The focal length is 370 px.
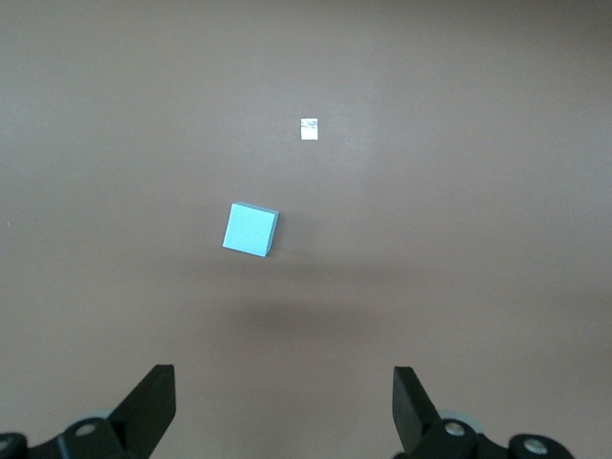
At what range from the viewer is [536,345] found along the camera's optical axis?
583 millimetres

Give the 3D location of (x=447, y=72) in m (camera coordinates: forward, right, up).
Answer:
(0.528, 0.198, 0.232)

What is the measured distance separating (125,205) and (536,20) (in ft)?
2.143

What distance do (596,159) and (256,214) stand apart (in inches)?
19.83

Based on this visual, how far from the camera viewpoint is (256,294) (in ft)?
1.892

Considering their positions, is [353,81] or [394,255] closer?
[353,81]

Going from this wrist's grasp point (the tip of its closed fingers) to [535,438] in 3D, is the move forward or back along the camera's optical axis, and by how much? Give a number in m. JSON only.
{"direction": "back", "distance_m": 0.068}

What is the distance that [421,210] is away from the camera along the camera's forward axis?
556 millimetres

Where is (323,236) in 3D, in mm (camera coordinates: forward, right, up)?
(563, 22, -5)

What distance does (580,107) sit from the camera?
533 mm

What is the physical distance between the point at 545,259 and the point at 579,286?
7.0 centimetres

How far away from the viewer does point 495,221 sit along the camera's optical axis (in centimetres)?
55.7

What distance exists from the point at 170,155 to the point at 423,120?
375 millimetres

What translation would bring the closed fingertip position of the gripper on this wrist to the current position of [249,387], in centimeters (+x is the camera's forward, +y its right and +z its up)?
(43.3, -8.7, -18.7)

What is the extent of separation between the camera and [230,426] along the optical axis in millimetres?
608

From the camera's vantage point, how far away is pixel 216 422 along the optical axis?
1.990 feet

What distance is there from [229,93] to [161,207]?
0.654 feet

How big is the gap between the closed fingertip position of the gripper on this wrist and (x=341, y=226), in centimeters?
40.8

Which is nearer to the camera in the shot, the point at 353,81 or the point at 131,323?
the point at 353,81

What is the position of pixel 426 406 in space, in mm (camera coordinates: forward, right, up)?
(117, 38, -55)

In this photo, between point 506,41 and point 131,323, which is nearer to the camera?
point 506,41

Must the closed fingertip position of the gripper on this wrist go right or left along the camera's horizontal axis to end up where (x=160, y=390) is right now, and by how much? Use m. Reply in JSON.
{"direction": "left", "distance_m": 0.045}

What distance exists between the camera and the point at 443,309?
1.891ft

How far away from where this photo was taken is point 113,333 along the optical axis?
0.588 meters

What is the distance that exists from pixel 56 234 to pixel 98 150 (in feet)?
0.483
